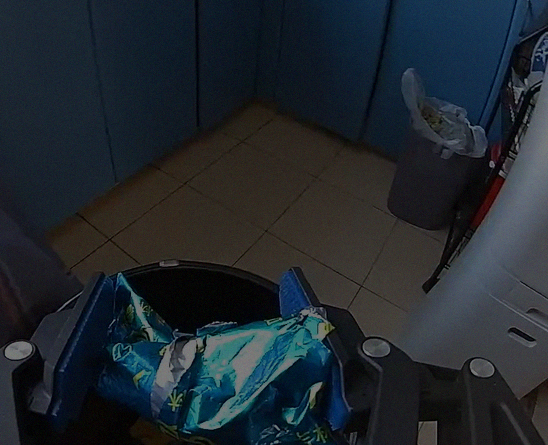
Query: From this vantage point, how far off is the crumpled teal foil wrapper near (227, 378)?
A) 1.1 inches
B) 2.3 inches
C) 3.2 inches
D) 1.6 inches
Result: C) 3.2 inches
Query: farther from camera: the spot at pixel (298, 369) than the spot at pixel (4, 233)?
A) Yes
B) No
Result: B) No
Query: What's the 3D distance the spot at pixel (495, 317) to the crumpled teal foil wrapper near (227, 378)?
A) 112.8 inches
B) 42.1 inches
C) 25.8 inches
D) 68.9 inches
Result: C) 25.8 inches
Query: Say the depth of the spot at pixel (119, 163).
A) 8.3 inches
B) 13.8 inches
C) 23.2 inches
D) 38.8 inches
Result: D) 38.8 inches
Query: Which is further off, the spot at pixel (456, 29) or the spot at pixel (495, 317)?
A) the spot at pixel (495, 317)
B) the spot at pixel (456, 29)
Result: B) the spot at pixel (456, 29)
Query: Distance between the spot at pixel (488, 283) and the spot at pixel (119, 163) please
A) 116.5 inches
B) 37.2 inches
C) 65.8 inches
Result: B) 37.2 inches
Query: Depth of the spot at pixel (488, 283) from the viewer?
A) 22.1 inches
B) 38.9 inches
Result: A) 22.1 inches
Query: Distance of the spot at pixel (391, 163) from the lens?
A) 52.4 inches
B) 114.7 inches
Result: A) 52.4 inches
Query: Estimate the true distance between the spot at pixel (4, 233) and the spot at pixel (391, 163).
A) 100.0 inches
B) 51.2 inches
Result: B) 51.2 inches
